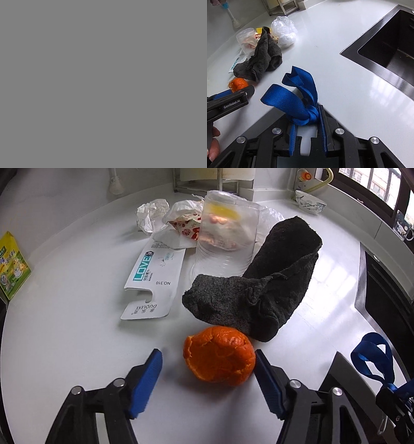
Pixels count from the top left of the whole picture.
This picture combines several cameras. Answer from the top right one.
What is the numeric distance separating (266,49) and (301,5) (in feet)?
1.251

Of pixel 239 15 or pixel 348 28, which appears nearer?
pixel 348 28

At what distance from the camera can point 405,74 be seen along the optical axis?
33.5 centimetres

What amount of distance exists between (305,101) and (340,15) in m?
0.323

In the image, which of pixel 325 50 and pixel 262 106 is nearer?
pixel 262 106

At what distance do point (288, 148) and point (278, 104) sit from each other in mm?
32

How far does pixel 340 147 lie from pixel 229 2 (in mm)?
731

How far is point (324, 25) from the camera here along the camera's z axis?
0.960ft

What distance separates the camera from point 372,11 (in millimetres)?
288

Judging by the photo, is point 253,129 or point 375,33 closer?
point 253,129

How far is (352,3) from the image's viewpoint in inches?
14.31

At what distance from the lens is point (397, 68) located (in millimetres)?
361

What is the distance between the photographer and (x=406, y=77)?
1.074ft

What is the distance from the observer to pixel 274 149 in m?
0.063

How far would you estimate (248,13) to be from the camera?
0.499 metres

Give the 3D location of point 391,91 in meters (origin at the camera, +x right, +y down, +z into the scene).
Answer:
(0.117, 0.012, 0.135)

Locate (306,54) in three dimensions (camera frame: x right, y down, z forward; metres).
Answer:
(-0.008, -0.061, 0.236)
